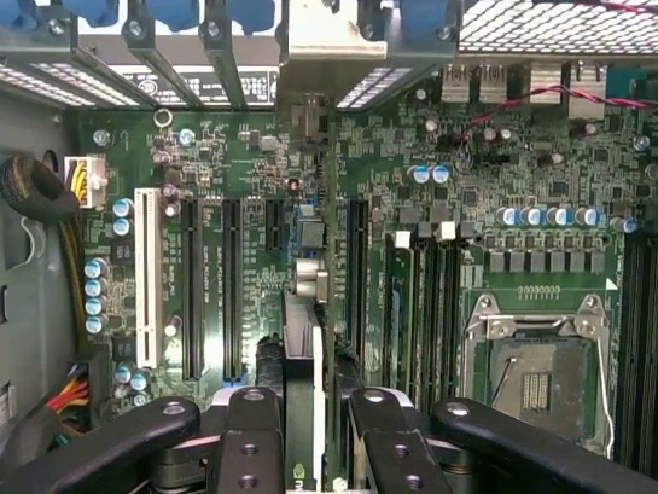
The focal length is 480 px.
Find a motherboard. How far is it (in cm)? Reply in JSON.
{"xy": [465, 233], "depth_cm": 22.0}
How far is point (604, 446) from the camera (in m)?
0.247
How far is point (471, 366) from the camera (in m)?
0.242
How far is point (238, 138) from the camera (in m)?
0.234
